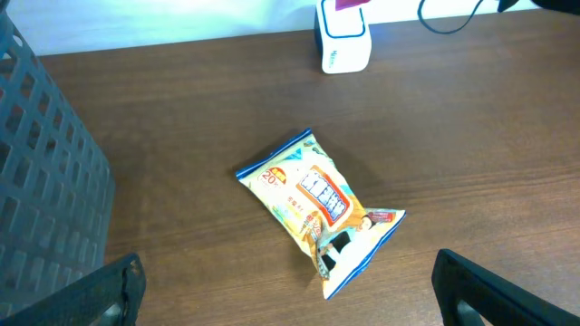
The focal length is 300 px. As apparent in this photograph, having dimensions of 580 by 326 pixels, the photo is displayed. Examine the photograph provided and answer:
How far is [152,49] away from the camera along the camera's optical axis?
0.583m

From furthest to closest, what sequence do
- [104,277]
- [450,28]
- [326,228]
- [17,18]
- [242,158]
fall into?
[450,28], [17,18], [242,158], [326,228], [104,277]

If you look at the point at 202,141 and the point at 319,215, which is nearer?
the point at 319,215

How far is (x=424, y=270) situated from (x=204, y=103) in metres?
0.434

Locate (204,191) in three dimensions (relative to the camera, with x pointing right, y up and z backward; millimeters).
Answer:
(-128, -41, -437)

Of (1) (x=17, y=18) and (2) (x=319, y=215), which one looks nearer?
(2) (x=319, y=215)

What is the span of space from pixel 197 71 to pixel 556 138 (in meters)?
0.658

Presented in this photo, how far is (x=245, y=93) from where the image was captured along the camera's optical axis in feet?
1.750

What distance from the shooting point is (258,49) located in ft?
1.946

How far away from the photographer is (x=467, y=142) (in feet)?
1.633

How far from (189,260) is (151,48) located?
433 millimetres

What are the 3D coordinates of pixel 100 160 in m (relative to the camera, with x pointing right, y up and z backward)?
(-0.248, 0.004, -0.381)

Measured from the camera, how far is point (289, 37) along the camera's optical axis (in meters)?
0.614

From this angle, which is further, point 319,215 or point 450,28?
point 450,28

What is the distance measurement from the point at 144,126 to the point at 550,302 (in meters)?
0.641

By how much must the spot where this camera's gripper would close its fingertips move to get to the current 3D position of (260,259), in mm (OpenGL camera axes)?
(-39, -94, -296)

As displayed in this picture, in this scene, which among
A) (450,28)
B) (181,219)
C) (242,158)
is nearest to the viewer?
(181,219)

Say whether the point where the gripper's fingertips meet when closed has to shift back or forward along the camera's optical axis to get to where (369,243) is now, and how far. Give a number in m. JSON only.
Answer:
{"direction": "forward", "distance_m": 0.250}

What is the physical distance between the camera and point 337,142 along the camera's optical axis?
48.9 centimetres

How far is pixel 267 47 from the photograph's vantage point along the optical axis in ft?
1.959

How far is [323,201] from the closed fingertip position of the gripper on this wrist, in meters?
0.293

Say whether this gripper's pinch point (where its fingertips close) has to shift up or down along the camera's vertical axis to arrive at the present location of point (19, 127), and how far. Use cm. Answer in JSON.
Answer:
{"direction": "up", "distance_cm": 6.3}

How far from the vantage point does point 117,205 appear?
1.383 ft

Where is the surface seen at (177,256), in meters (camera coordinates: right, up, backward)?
(-0.151, -0.123, -0.389)

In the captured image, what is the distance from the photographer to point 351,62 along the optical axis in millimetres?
546

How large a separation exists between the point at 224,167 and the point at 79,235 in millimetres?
205

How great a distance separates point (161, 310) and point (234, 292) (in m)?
0.089
